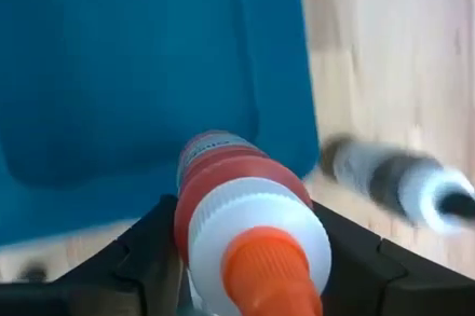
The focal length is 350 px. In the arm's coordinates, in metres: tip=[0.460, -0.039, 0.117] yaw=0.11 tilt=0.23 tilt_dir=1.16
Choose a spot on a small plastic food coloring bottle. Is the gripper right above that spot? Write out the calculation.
Small plastic food coloring bottle: pixel (250, 225)
Going straight down, the gripper lands at: (237, 206)
Gap right in the picture: about -0.006 m (as if seen from straight overhead; perspective puts the point's pixel right of the landing spot)
Gap up in the picture: about 0.010 m (as if seen from straight overhead; perspective puts the point's pixel below the landing spot)
Picture right, in the arm's axes = (cos(yaw), sin(yaw)) = (cos(0.11), sin(0.11)) = (0.994, 0.110)
Picture up, in the arm's axes = (-sin(yaw), cos(yaw)) = (-0.110, 0.994)
Move = gap right * picture right + gap up * picture up = -0.006 * (0.994, 0.110) + 0.010 * (-0.110, 0.994) = (-0.007, 0.009) m
Target = tip + move = (0.460, -0.039) + (-0.007, 0.009) = (0.453, -0.030) m
Length of the move = sqrt((-0.007)^2 + 0.009^2) = 0.011 m
Lined up (within 0.02 m)? 0.011 < 0.02, so yes
